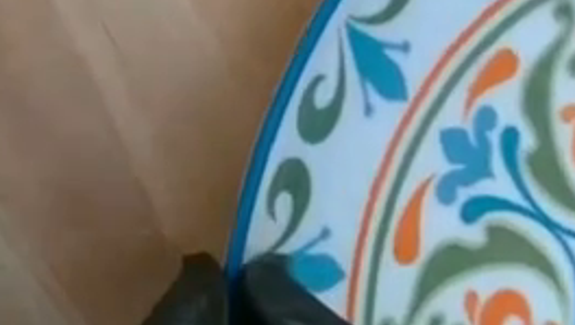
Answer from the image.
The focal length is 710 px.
The spot at (214, 245) sits 11.6 cm from the camera.
The spot at (395, 251) sits 12.8 cm from the camera.
The spot at (567, 149) sits 14.8 cm from the camera.
The spot at (190, 9) sits 11.2 cm from the camera.
The spot at (565, 145) sits 14.8 cm from the camera.
The spot at (528, 66) sits 14.1 cm from the camera.
The distance from the camera to the spot at (491, 14) comes out to 13.5 cm.
From the spot at (395, 251) to the spot at (567, 149) it is 4.4 cm.
